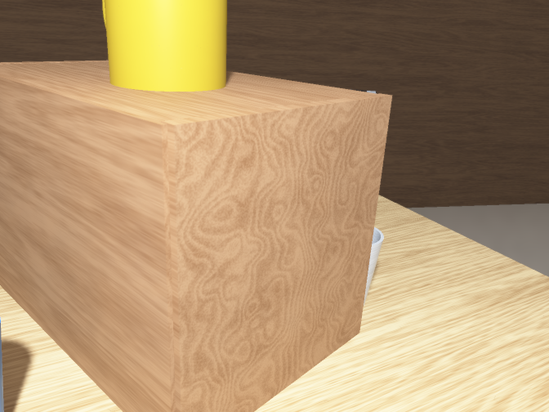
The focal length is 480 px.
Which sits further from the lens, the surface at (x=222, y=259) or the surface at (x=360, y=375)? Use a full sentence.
Out of the surface at (x=360, y=375) and the surface at (x=222, y=259), the one further from the camera is the surface at (x=360, y=375).

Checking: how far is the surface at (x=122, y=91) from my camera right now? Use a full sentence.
From the lens, the surface at (x=122, y=91) is about 33.2 centimeters away.

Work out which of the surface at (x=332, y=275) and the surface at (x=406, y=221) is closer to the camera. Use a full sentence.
Of the surface at (x=332, y=275) and the surface at (x=406, y=221), the camera is closer to the surface at (x=332, y=275).

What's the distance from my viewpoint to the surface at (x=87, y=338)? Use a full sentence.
The estimated depth of the surface at (x=87, y=338) from the camera is 37.3 centimeters.

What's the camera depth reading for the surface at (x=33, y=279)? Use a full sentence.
The camera sees the surface at (x=33, y=279) at a depth of 43.2 centimeters.

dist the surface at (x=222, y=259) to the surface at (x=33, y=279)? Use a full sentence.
A string stretched from the surface at (x=222, y=259) to the surface at (x=33, y=279) would measure 23.8 centimeters.

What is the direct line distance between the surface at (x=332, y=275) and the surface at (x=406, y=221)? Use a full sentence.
The surface at (x=406, y=221) lies at a distance from the surface at (x=332, y=275) of about 38.3 centimeters.

